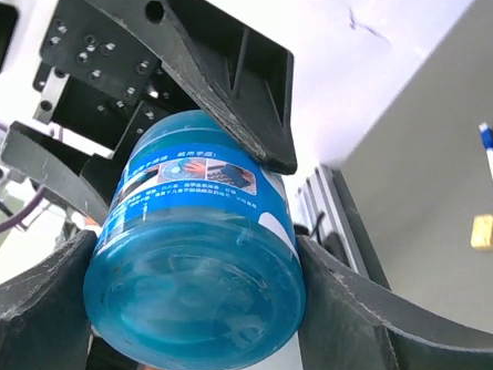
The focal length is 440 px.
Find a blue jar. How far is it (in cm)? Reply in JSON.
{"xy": [195, 289], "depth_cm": 11.5}
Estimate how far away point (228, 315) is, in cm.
11.9
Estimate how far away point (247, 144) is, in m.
0.15
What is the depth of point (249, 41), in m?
0.19
